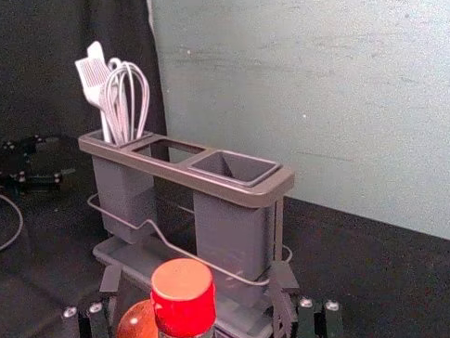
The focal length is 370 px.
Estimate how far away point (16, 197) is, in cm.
62.0
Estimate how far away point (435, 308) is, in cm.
35.3
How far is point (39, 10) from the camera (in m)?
0.87
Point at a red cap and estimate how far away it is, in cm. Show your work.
Pixel: (184, 297)
Endpoints: (150, 299), (215, 299)
Apparent size = 215 − 150 = 65 px
Actual size ≈ 2.9 cm
Distance = focal length × actual size ÷ apparent size = 370 × 2.9 ÷ 65 = 16.5 cm
